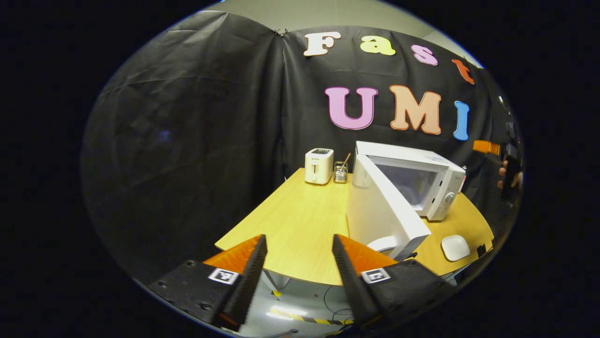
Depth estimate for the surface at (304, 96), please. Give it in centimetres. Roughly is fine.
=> I'd estimate 84 centimetres.
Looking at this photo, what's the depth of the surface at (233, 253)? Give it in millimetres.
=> 98 millimetres, roughly.
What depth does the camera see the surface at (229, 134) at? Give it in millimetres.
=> Somewhere near 584 millimetres.
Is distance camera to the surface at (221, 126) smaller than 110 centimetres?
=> yep
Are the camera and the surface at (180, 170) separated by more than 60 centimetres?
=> nope
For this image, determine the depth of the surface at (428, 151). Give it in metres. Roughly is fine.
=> It's 0.51 metres away.
